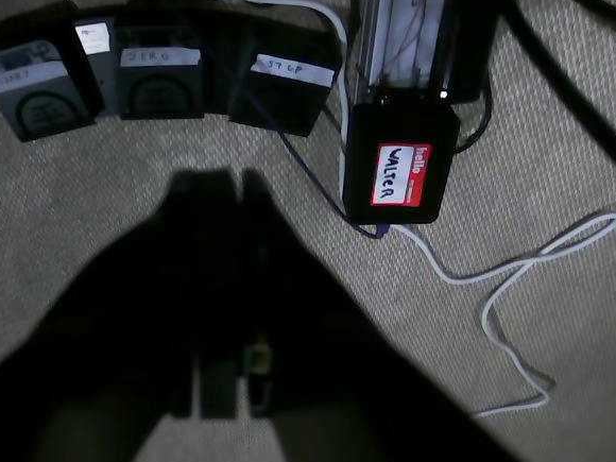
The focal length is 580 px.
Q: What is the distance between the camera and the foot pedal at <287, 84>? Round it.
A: 58 centimeters from the camera.
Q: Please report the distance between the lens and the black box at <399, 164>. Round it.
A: Looks like 57 centimeters.
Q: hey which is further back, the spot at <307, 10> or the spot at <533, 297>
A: Looks like the spot at <533, 297>.
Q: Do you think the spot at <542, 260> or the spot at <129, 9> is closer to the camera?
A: That would be the spot at <129, 9>.
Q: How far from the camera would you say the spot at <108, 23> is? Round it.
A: Roughly 54 centimeters.
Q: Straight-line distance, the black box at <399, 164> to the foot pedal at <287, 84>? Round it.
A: Close to 13 centimeters.
